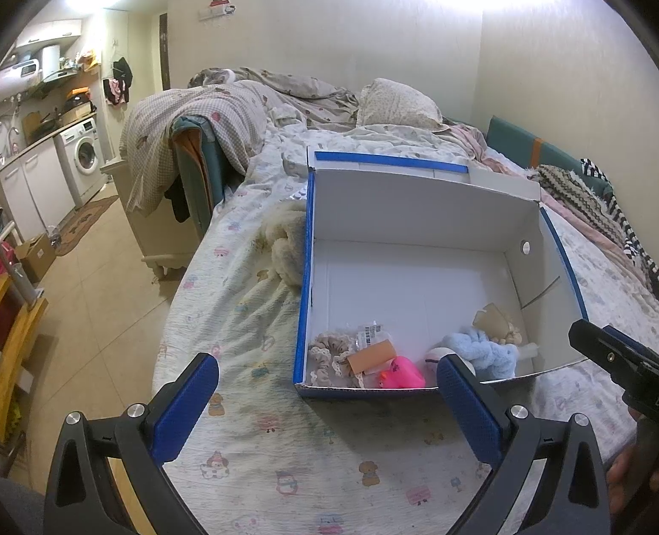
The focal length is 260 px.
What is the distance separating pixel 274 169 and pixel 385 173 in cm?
38.4

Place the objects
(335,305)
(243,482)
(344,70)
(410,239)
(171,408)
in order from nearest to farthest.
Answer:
(171,408)
(243,482)
(335,305)
(410,239)
(344,70)

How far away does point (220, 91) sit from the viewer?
60.5 centimetres

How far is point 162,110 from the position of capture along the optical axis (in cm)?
53.9

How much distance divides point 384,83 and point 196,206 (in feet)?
3.52

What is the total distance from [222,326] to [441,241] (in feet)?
1.10

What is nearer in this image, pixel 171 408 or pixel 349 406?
pixel 171 408

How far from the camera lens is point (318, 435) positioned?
0.22 metres

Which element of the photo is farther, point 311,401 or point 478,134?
point 478,134

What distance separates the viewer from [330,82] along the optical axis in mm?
1362

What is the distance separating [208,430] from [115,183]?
90.9 centimetres

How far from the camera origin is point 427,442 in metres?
0.22

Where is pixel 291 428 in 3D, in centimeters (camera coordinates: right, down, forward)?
(-3.9, 16.1, 22.6)

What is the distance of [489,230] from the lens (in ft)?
1.13

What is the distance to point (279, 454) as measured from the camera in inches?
8.05

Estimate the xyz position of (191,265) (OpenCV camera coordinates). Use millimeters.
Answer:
(-221, -4, 379)

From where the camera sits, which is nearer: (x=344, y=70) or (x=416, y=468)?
(x=416, y=468)

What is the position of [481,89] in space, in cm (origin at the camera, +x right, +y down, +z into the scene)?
(110.9, -132.4, 135.4)

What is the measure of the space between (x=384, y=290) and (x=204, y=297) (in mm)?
248

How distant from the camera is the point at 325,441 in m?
0.22

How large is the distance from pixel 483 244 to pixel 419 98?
42.64 inches

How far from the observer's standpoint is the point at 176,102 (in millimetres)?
560

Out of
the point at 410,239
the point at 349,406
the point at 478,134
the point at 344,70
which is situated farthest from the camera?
the point at 344,70
